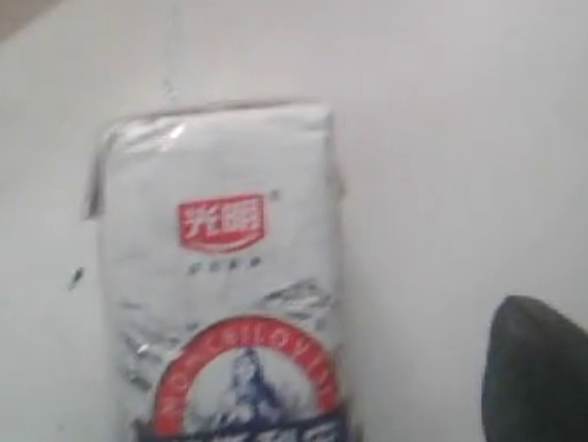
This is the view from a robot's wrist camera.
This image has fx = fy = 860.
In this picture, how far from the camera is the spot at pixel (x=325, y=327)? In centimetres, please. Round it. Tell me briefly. Its depth is about 16 centimeters.
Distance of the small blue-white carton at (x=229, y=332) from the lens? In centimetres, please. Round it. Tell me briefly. That's 16 centimeters.
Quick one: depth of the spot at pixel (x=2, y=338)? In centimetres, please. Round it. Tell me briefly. About 19 centimeters from the camera.
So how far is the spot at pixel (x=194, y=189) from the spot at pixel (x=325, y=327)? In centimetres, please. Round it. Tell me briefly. It comes to 3 centimeters.
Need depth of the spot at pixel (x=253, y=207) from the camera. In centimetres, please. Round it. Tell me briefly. Estimated at 16 centimeters.
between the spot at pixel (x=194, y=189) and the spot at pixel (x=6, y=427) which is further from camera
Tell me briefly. The spot at pixel (x=6, y=427) is more distant.
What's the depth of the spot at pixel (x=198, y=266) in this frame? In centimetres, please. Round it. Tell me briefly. 16 centimeters from the camera.
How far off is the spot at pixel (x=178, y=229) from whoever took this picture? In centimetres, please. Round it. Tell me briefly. 15 centimeters, roughly.
